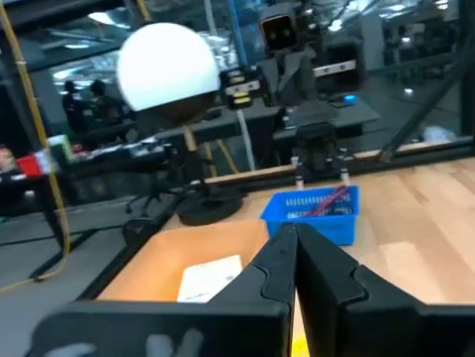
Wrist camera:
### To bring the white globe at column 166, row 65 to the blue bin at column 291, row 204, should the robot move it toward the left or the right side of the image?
right

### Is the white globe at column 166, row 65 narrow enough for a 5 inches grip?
no

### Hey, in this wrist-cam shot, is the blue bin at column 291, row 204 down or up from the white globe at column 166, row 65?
down

